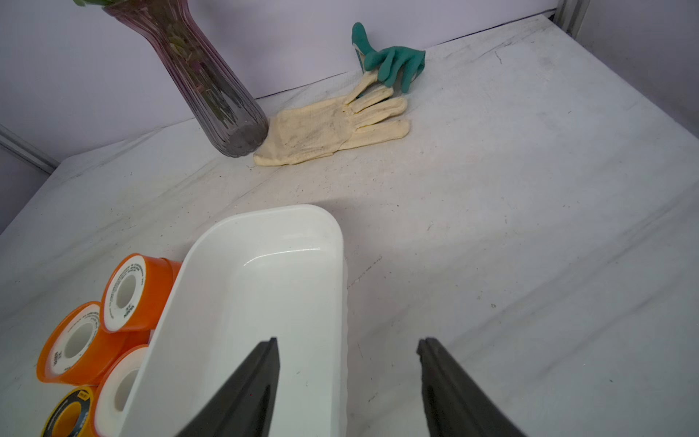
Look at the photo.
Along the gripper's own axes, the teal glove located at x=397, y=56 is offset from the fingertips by 77 mm right, 121 mm up and 380 mm forward.
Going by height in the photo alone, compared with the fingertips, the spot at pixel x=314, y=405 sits lower.
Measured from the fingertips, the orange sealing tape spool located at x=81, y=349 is 322 mm away.
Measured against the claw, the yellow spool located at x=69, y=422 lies left.
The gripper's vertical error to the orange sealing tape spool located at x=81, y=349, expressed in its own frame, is 141 mm down.
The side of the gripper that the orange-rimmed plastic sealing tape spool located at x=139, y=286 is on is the left.
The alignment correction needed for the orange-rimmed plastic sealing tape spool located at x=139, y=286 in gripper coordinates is 203 mm left and 78 mm down.
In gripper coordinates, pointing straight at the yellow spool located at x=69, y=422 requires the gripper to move down.
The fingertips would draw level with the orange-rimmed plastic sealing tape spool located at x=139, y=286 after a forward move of 120 mm.
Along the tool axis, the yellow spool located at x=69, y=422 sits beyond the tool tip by 66 mm.
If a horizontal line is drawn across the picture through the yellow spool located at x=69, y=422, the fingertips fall above it.
